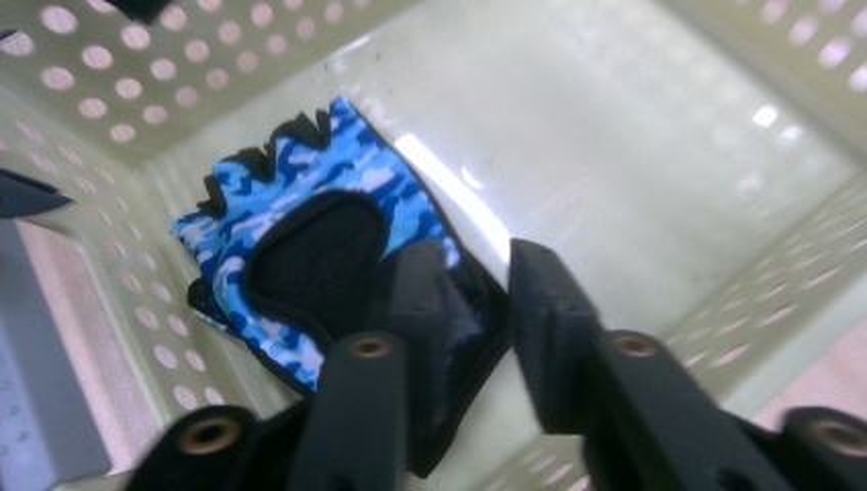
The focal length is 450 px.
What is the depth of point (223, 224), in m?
0.170
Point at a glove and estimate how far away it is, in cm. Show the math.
Location: (320, 203)
Edge pixels: (279, 374), (425, 187)
Size in pixels = sqrt((425 - 279)^2 + (374 - 187)^2) = 237 px
True size: about 8.2 cm
Distance = focal length * true size / size in pixels = 450 * 8.2 / 237 = 15.6 cm
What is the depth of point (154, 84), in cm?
17.8
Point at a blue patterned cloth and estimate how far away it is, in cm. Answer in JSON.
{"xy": [356, 166], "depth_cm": 17.5}
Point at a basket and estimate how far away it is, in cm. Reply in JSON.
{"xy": [636, 129], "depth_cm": 19.8}
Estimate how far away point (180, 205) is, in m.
0.196
